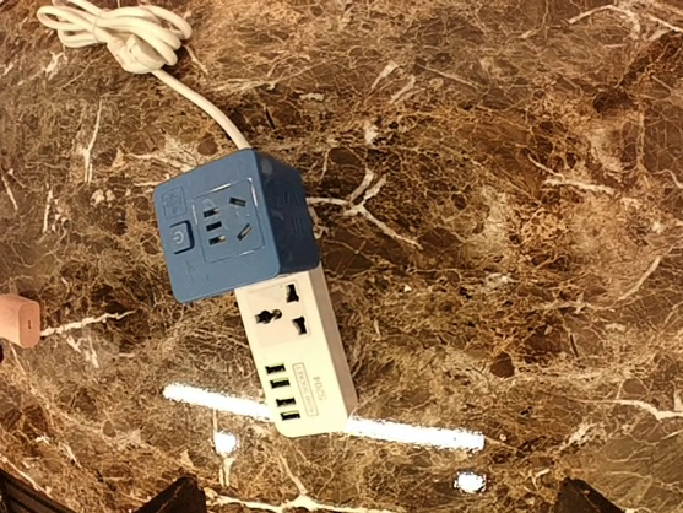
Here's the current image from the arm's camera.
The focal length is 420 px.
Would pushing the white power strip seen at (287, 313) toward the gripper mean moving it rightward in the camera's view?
yes
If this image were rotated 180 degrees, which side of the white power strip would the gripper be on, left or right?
left
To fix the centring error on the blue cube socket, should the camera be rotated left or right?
left
